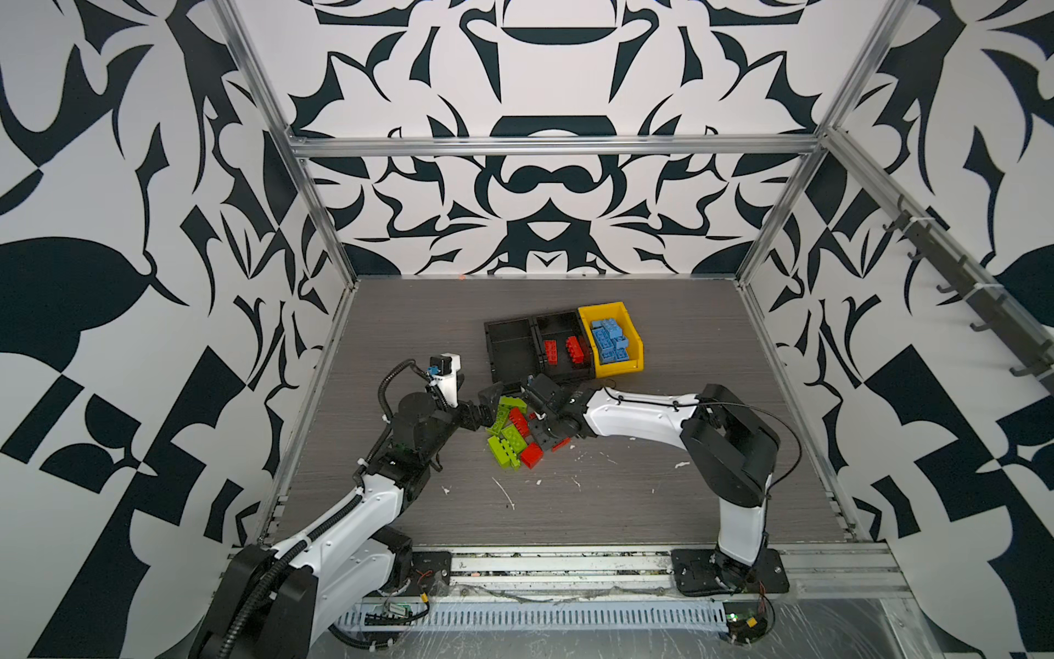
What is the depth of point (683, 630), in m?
0.71
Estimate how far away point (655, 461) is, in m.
0.89
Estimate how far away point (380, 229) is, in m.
1.15
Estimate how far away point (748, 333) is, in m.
1.14
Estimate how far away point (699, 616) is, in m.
0.72
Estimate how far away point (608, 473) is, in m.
0.88
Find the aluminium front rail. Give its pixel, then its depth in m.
(453, 573), 0.765 m
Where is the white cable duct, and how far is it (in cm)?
(482, 616), 71.6 cm
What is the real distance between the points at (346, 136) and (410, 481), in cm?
78.3
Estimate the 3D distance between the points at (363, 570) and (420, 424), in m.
0.20
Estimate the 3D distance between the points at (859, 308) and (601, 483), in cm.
64.2
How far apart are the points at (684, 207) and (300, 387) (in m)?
1.09
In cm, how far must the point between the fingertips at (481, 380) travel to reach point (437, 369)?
13.9
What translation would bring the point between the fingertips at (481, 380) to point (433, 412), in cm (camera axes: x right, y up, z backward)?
-5.1, -2.2, 19.3
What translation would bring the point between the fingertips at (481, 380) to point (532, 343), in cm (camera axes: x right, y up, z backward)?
10.4, 6.5, -16.9
